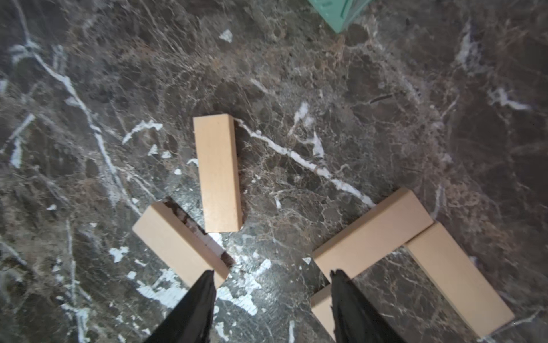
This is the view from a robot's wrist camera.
Q: For the hand to aim right at the block seen at (214, 127), up or down according to its camera?
A: up
Q: Let me know the depth of the block seen at (214, 127). (Unit: metres)
A: ~0.152 meters
Q: Sideways distance, fingertips to the block seen at (214, 127), in metres?
A: 0.047 meters to the left
